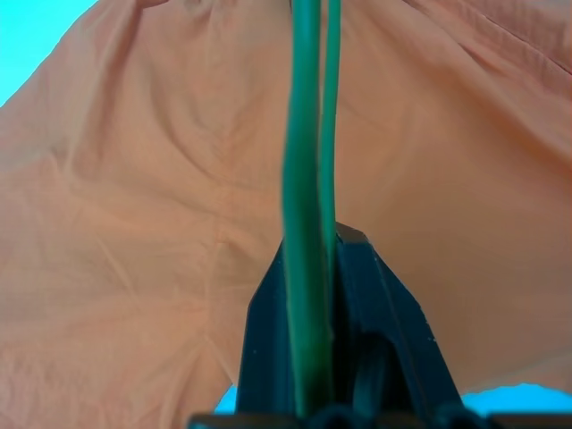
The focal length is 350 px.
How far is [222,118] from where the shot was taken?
0.25 metres

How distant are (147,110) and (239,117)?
0.236 feet

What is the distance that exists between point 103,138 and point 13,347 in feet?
0.52

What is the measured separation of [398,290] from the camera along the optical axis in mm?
67

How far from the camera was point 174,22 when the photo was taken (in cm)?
27.8

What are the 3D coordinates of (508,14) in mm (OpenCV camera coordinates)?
(136, -122, 214)

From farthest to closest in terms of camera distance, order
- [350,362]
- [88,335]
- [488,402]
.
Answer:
1. [88,335]
2. [488,402]
3. [350,362]

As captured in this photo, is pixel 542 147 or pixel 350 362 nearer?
pixel 350 362

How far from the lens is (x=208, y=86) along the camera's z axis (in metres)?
0.26

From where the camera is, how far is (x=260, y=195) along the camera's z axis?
0.770 feet

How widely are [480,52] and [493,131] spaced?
2.04 inches

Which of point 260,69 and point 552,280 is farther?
point 260,69

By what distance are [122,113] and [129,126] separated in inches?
0.51

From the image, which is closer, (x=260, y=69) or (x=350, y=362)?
(x=350, y=362)

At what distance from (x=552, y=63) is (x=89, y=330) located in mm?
330

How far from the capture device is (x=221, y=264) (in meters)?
0.23

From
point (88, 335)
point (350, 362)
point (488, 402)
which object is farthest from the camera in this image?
point (88, 335)

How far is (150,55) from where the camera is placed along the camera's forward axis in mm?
275

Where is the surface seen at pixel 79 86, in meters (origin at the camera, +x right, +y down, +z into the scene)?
(-0.163, -0.101, 0.278)

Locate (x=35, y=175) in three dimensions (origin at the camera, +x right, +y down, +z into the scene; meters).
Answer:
(-0.190, -0.029, 0.266)

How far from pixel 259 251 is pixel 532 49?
7.84 inches

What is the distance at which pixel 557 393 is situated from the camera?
0.541ft

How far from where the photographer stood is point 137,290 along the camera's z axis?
23.7cm
